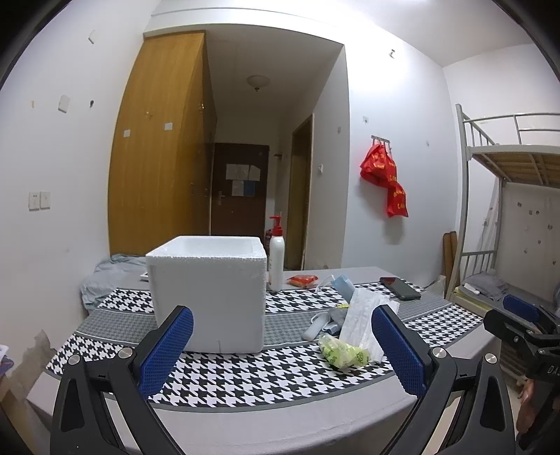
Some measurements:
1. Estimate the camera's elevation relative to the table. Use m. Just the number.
0.235
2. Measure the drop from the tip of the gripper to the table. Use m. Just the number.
0.176
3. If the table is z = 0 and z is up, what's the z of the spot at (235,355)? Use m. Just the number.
0.000
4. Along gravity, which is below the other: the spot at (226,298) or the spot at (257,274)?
spot at (226,298)
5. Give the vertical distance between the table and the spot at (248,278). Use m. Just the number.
0.134
